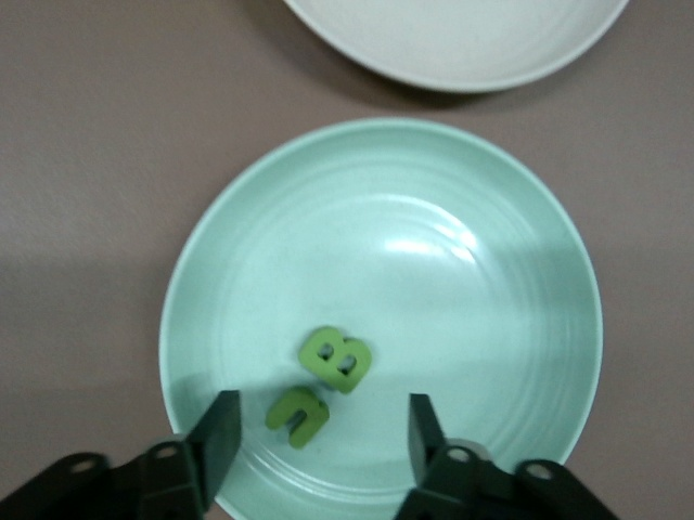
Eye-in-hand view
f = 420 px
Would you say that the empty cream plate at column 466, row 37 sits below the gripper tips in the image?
Nope
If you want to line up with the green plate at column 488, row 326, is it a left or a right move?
Right
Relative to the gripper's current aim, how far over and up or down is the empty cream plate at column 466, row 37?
6.6cm right; 16.7cm up
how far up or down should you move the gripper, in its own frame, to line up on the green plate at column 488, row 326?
2.8cm up
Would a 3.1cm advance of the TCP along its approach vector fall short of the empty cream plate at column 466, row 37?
Yep
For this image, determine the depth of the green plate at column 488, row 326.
Roughly 20.7cm
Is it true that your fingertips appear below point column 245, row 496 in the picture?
Nope
